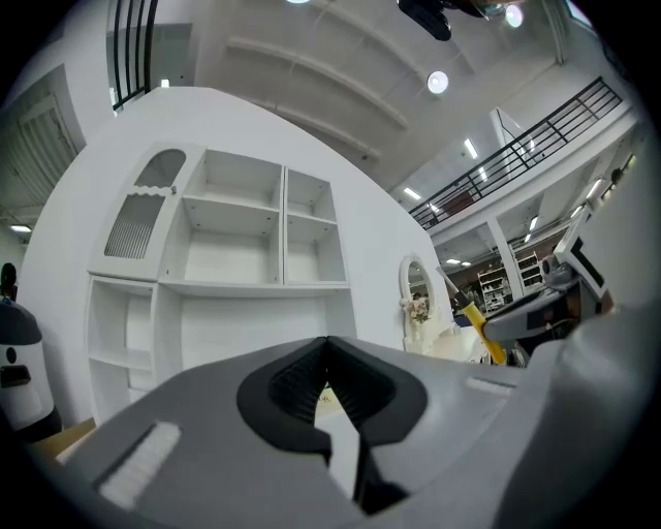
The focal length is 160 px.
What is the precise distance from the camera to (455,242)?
428.3 centimetres

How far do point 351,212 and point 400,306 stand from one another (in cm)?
86.7

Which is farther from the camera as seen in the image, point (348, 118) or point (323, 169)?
point (348, 118)

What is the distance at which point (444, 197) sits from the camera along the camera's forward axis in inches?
150.46

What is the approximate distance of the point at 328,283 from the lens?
611mm

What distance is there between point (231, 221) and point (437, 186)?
21.916ft

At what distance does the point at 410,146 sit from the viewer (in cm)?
421.0

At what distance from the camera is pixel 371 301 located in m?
1.017

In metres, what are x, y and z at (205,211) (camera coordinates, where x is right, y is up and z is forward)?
(-0.489, 0.205, 0.514)

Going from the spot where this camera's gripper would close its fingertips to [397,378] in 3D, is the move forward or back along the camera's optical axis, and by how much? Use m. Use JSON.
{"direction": "back", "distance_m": 0.058}

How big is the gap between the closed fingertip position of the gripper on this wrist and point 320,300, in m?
0.744

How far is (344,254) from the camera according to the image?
70.3cm

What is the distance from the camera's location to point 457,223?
3.293 m

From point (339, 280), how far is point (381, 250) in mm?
729

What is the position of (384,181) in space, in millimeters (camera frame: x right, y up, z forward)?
(2127, 3014, 5221)

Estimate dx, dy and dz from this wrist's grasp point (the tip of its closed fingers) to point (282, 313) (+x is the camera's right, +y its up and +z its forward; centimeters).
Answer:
(-22.3, -19.2, 60.0)

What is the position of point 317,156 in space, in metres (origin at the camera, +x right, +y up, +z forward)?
(-0.093, 1.013, 1.322)

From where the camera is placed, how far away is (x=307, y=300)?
0.799m

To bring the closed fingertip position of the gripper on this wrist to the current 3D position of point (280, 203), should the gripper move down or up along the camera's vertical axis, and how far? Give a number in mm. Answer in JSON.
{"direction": "up", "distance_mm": 307}

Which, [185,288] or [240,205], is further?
[240,205]

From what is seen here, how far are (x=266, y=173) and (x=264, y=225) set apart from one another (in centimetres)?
31.5

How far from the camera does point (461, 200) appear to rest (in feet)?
11.181

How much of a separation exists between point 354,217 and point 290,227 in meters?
0.677

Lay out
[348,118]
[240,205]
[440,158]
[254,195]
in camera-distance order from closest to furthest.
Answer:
[240,205] < [254,195] < [348,118] < [440,158]

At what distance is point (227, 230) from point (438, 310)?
6.131 ft

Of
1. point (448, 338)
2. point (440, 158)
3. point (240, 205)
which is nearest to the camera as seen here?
point (240, 205)

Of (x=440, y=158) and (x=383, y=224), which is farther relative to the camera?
(x=440, y=158)
